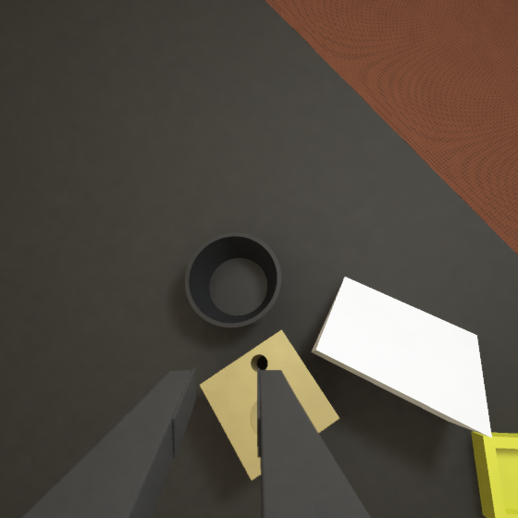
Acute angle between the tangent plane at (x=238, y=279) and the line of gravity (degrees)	90
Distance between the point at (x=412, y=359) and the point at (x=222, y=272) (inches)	8.2
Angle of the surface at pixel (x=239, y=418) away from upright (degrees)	90
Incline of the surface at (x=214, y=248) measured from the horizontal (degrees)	74
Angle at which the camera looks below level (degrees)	72
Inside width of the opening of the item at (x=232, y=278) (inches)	3.5
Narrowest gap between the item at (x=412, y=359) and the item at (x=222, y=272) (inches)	2.0
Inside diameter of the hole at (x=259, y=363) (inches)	0.6
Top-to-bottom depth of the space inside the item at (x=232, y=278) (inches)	1.5
